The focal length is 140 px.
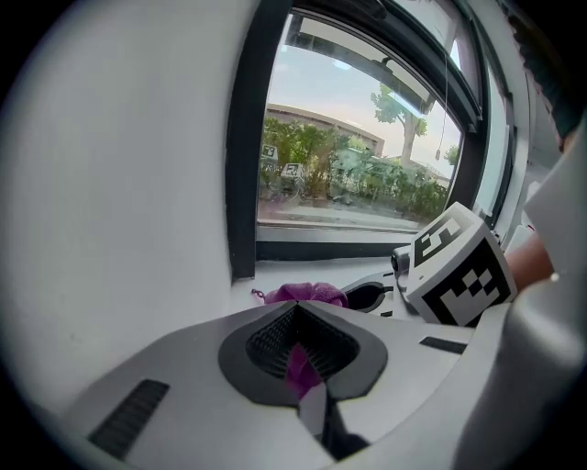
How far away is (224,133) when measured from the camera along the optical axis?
12.9 cm

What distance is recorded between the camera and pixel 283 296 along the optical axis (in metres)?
0.161

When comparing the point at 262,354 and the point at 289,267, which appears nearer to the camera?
the point at 262,354

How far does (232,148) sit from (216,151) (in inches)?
1.21

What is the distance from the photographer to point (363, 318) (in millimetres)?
74

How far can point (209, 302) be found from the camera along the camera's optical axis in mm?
128

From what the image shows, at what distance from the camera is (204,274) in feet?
0.391

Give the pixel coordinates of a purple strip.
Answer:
(300, 361)

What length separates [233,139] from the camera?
0.461 feet

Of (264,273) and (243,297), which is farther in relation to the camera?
(264,273)

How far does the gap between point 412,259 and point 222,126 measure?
228 millimetres

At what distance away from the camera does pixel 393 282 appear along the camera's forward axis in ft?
0.432

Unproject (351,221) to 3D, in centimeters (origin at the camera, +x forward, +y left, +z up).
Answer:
(41.6, -17.7, 4.1)

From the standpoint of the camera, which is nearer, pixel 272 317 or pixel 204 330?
pixel 204 330

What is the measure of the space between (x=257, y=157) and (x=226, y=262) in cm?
15.9

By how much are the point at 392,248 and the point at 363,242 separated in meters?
0.136

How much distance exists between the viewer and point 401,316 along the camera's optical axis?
0.088m

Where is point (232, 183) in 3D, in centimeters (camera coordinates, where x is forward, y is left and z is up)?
(16.6, 8.2, 6.7)
